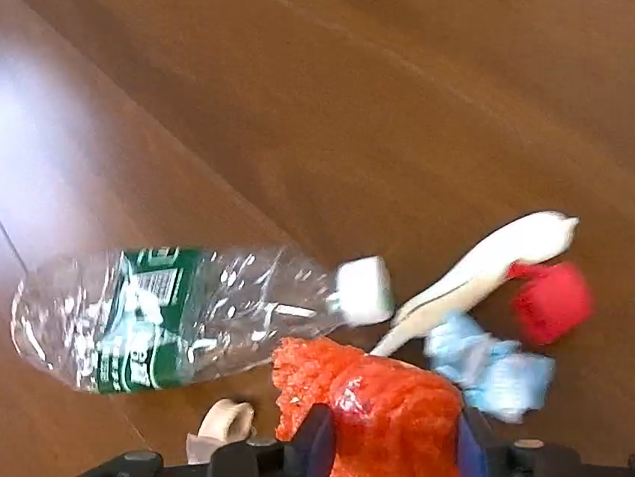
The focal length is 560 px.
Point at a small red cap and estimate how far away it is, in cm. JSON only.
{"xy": [555, 298], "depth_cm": 26.7}
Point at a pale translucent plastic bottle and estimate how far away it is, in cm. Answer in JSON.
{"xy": [123, 318], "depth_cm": 28.9}
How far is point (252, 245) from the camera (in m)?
0.328
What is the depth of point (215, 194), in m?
0.345
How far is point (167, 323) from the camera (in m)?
0.289
